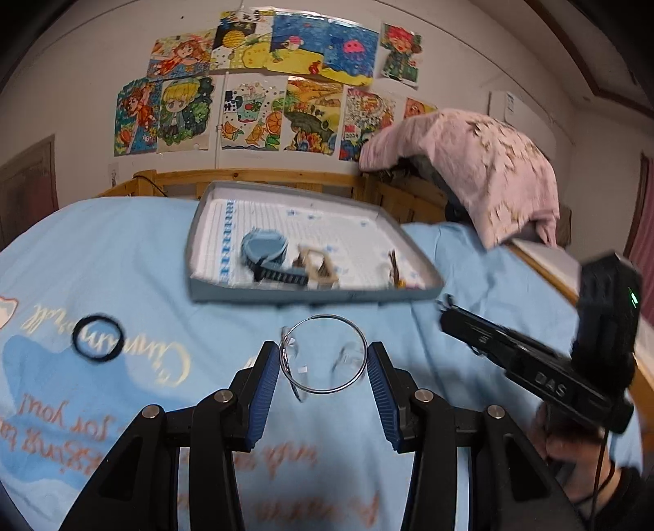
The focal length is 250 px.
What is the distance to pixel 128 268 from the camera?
21.9cm

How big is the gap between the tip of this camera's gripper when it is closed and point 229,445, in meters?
0.076

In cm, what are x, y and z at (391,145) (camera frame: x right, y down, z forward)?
(25.3, -51.9, 81.2)

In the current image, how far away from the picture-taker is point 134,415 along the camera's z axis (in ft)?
0.429

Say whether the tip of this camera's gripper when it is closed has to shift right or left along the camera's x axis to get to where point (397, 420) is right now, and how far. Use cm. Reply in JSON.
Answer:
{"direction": "right", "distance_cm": 2.3}

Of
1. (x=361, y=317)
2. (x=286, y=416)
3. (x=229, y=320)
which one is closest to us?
(x=286, y=416)

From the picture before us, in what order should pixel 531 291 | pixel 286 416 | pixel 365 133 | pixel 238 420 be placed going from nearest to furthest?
pixel 238 420, pixel 286 416, pixel 531 291, pixel 365 133

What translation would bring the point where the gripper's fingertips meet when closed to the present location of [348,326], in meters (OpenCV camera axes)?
(0.028, 0.012, 0.150)

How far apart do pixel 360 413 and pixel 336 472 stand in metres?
0.058

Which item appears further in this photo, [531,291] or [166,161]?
[166,161]

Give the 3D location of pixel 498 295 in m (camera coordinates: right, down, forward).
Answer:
(0.271, 0.016, 0.323)

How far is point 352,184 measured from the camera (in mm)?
1122

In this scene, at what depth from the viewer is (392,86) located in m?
0.914

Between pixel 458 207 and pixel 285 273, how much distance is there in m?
0.554

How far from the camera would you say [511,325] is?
27.1 cm

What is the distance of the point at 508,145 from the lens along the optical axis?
443 mm

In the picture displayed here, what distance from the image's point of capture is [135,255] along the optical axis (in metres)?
0.234

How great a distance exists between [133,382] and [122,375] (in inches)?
0.45

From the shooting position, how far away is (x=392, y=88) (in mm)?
920

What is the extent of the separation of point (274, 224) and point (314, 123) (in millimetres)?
858

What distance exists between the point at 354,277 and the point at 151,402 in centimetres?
28.7

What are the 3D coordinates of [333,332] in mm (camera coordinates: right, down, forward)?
(11, 52, 270)

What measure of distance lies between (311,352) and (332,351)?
0.070 ft

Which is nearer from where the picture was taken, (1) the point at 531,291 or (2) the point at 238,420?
(2) the point at 238,420

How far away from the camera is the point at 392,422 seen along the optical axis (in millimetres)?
72

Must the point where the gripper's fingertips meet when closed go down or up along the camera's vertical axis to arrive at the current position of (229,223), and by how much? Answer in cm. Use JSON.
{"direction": "up", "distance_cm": 12.7}

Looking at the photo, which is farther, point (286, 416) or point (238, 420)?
point (286, 416)
